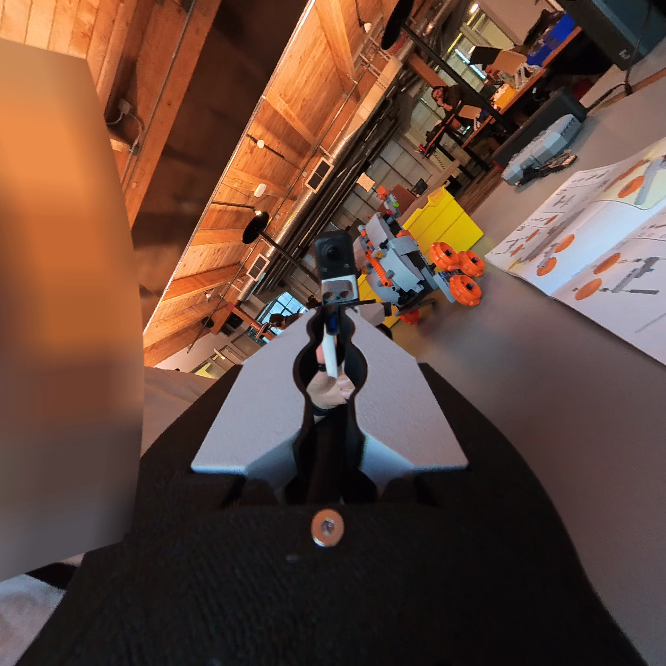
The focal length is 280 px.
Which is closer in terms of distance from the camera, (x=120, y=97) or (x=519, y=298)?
(x=519, y=298)

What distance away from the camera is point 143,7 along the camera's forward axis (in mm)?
2242

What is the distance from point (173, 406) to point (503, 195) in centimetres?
65.1

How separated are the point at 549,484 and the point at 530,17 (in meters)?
8.00

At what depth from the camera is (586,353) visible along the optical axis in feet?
0.50

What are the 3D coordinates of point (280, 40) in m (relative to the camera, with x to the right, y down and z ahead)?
(-0.420, -2.355, 2.246)

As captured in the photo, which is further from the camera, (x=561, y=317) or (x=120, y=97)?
(x=120, y=97)

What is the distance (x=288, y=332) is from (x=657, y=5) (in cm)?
71.9

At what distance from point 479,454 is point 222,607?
0.06 m

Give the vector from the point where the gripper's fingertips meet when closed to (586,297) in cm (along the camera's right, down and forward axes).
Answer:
(15.8, -0.9, 1.9)

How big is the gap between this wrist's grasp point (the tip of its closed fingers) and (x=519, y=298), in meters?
0.19

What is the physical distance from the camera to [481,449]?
6.8 centimetres

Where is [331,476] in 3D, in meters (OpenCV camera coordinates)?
(-0.001, 0.145, 0.282)

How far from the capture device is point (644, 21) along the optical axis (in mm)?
383

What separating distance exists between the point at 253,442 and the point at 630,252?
232 mm

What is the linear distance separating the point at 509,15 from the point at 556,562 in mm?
8126

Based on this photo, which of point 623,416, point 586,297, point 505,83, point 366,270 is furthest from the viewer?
point 505,83

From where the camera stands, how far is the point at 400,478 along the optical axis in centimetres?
6.1

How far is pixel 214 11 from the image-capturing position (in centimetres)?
224.0

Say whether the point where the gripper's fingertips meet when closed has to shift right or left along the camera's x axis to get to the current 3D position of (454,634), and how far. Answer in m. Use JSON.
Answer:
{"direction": "right", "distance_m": 0.019}

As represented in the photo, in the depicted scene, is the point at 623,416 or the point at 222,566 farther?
the point at 623,416

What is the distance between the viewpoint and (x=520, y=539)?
5.2 centimetres

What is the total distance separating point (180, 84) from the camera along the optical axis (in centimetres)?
246.3

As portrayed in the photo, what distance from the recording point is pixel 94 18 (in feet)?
6.72

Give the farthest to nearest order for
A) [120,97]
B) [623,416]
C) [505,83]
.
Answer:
[505,83]
[120,97]
[623,416]

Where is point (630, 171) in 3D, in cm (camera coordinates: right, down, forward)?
(21.9, -11.9, 20.6)

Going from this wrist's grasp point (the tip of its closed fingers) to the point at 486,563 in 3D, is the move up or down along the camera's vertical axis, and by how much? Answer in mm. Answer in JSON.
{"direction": "down", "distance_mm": 51}
